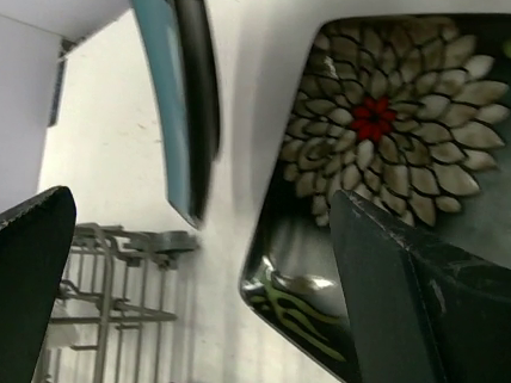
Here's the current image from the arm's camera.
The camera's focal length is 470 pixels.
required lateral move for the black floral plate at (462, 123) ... right
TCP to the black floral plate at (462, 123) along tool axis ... 7.7cm
